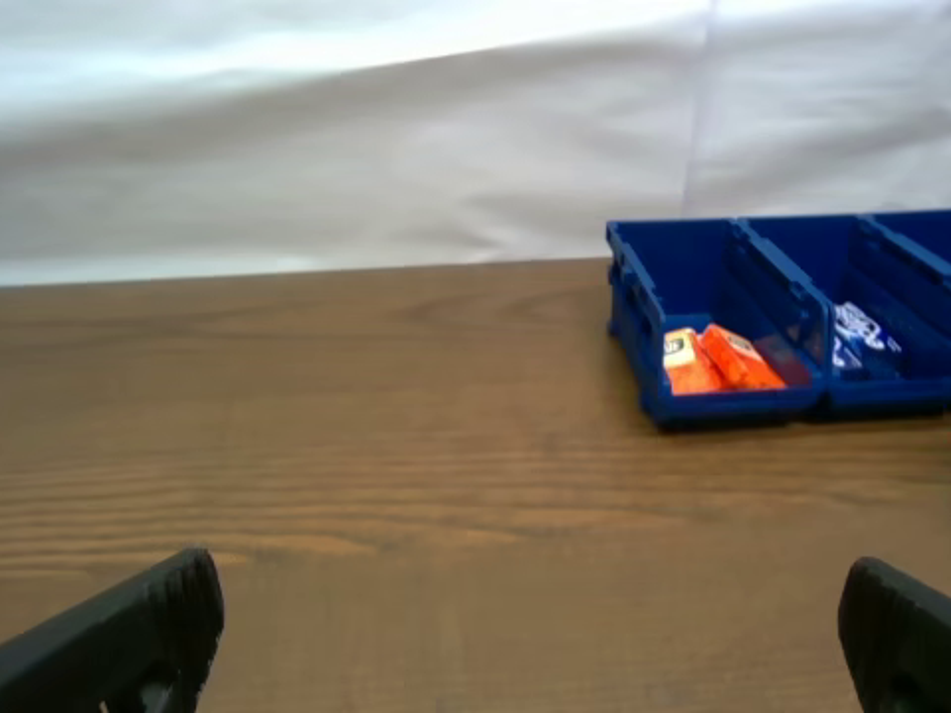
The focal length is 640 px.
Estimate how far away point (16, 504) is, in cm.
34.7
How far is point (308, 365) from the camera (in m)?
0.470
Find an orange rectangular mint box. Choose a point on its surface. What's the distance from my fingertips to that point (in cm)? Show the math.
Where the fingertips would meet: pixel (518, 596), depth ≈ 9.6 cm
Orange rectangular mint box: pixel (739, 363), depth ≈ 38.8 cm
Ahead = object depth - fingertip depth = 38.8 - 9.6 = 29.2 cm
Right of the fingertips ≈ 13.4 cm
Down from the fingertips ≈ -3.3 cm
Straight-line distance = √(ahead² + right² + down²) = √(29.2² + 13.4² + (-3.3)²) = 32.3 cm
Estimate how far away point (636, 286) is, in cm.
39.3
